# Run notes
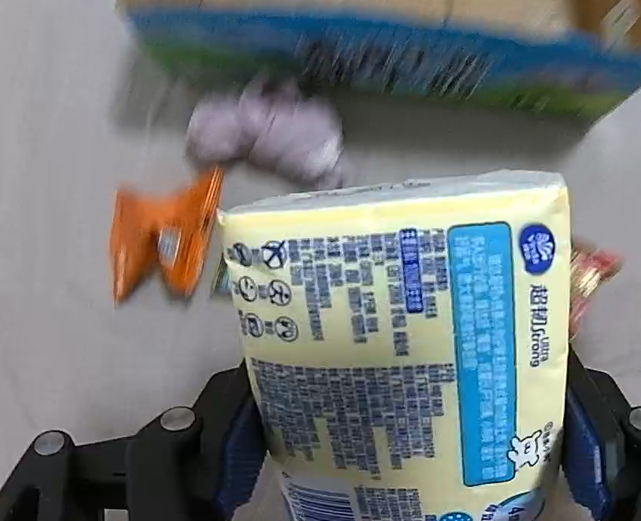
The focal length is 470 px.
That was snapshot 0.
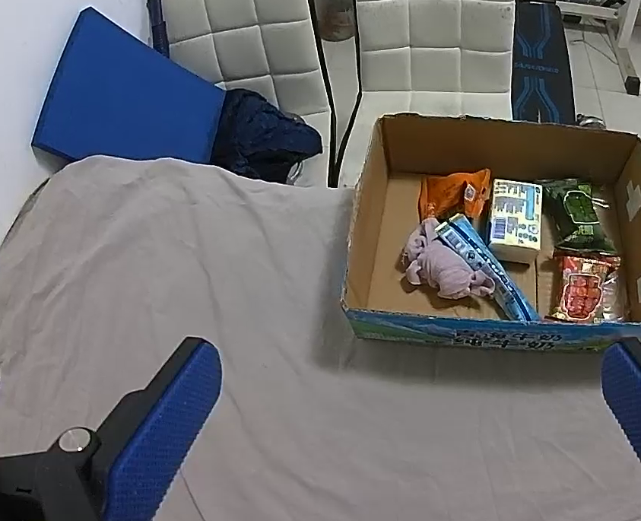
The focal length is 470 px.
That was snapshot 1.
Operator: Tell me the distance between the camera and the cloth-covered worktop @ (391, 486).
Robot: 439 mm
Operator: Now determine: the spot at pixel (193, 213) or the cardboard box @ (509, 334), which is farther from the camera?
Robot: The spot at pixel (193, 213)
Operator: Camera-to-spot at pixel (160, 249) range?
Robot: 640 mm
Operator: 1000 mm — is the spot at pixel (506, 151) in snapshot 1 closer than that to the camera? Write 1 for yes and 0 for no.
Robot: 1
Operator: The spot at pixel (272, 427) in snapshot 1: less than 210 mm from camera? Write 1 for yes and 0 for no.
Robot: 0
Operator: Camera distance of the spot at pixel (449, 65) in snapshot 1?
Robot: 1045 mm
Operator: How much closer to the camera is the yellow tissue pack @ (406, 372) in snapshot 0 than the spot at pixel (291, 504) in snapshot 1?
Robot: 366 mm
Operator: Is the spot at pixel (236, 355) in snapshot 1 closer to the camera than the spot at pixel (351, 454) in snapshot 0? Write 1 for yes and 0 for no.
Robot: 0
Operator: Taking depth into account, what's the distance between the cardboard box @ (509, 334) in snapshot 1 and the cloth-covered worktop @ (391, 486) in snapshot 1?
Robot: 199 mm
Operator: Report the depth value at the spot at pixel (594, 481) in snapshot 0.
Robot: 65 mm
